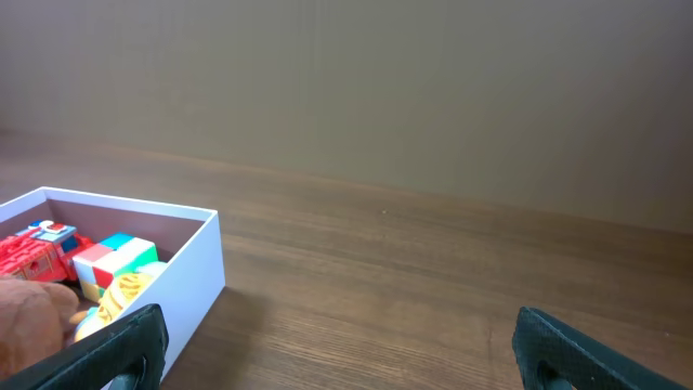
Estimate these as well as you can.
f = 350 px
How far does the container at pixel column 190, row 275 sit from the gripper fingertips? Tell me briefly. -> Distance is 24.1 centimetres.
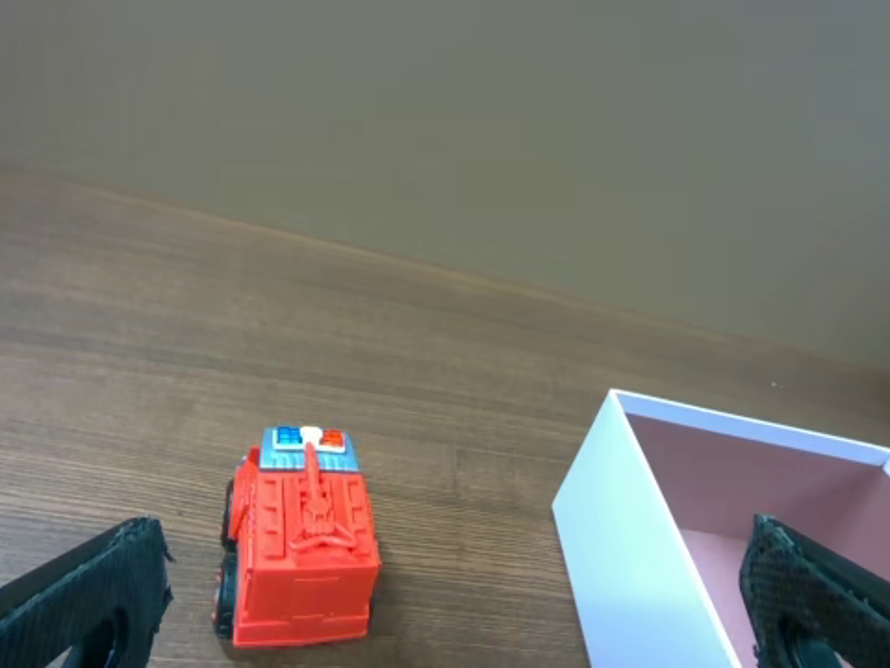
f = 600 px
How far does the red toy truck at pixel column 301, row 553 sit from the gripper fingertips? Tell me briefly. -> Distance is 13.8 centimetres.
